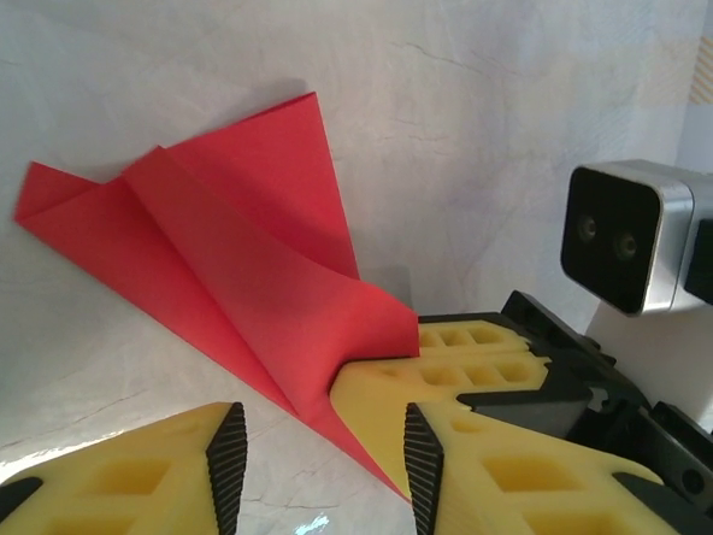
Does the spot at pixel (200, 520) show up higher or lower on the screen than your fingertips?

lower

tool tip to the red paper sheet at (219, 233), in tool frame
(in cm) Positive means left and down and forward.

[2.6, -2.4, 3.8]

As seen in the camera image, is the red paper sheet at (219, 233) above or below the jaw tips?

above

